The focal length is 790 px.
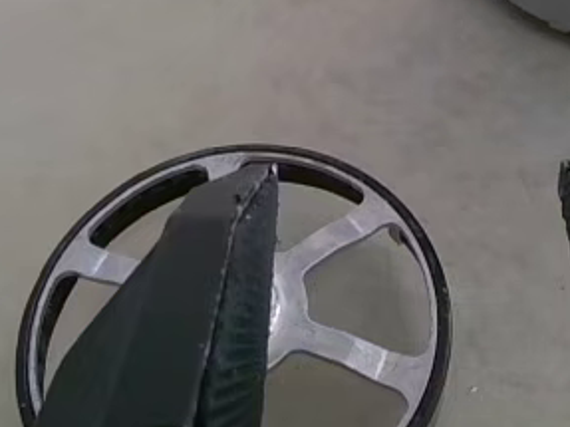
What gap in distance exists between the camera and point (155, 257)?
0.08m

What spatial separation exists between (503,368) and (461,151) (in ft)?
0.19

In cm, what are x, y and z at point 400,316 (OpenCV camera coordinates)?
(2.6, 2.3, 17.9)

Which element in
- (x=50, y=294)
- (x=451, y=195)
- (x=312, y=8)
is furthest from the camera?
(x=312, y=8)

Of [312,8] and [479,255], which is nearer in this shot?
[479,255]

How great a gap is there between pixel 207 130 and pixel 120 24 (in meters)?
0.05

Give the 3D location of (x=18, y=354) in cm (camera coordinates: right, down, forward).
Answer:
(-5.0, 2.6, 15.5)

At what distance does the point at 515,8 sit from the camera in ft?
0.75

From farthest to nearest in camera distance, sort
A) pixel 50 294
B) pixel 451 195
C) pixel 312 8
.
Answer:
pixel 312 8 > pixel 451 195 > pixel 50 294

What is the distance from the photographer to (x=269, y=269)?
4.39 inches

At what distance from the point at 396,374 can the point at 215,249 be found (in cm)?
7.3

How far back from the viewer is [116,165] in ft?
0.70

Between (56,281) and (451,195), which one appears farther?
(451,195)

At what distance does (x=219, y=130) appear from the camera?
21.6 centimetres

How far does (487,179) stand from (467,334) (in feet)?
0.14

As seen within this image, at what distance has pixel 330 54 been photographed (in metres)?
0.23

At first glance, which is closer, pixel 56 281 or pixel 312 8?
pixel 56 281

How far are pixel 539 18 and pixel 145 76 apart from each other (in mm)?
118

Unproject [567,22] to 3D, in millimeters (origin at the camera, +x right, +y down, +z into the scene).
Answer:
(80, -53, 212)

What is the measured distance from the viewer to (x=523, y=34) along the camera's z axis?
22.3 cm

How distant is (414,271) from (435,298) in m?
0.04

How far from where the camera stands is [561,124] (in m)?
0.20

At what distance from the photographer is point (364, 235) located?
0.16 meters
